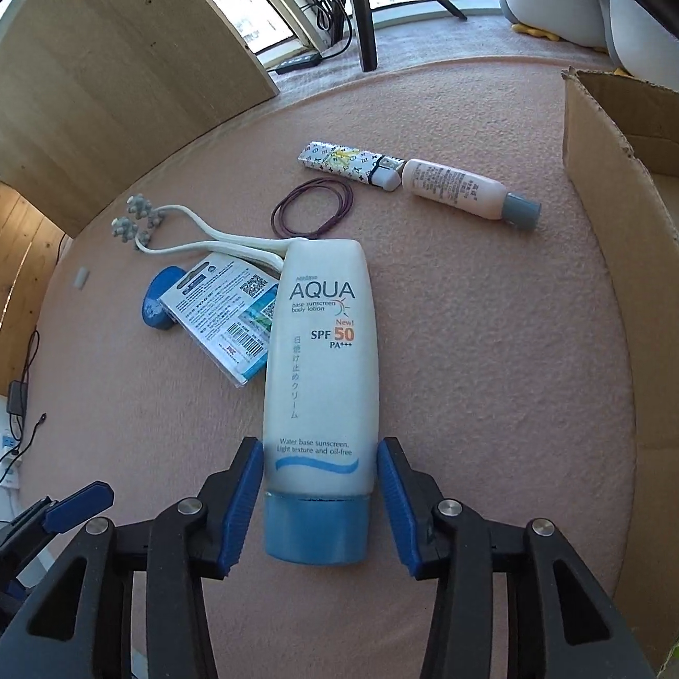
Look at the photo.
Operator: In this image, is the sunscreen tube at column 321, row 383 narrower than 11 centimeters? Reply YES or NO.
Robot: YES.
